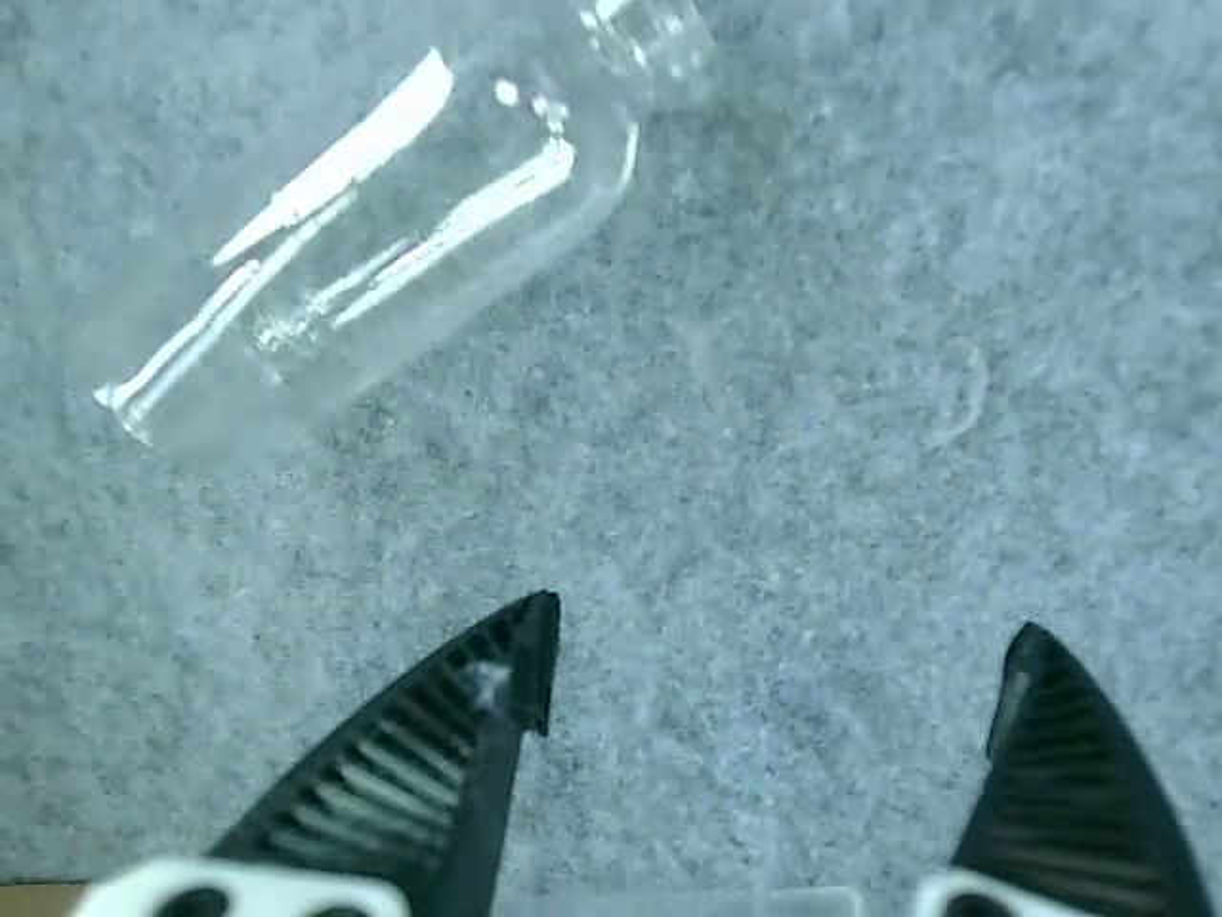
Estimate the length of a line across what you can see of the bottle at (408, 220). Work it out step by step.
True size ≈ 4.8 cm
Edge pixels: (321, 100), (474, 312)
Size in the image = √((474 − 321)² + (312 − 100)²) = 261 px
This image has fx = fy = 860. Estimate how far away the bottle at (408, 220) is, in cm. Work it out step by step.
Distance from the camera = focal length × true size / size in the image = 860 × 4.8 / 261 = 15.8 cm
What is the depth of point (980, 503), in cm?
15.2
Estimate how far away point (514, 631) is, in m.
0.114
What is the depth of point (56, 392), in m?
0.193
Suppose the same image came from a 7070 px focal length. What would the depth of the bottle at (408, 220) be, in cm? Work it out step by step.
Distance from the camera = focal length × true size / size in the image = 7070 × 4.8 / 261 = 130.0 cm
